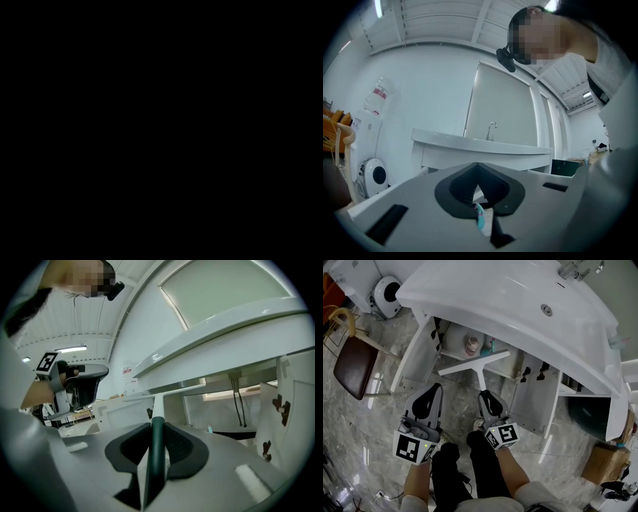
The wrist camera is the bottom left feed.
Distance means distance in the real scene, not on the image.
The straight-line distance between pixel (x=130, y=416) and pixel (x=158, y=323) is 1142 mm.
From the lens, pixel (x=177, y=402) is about 653 mm away.
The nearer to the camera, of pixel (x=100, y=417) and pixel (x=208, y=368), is pixel (x=208, y=368).
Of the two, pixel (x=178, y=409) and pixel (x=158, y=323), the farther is pixel (x=158, y=323).
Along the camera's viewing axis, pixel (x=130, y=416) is 341 mm out.
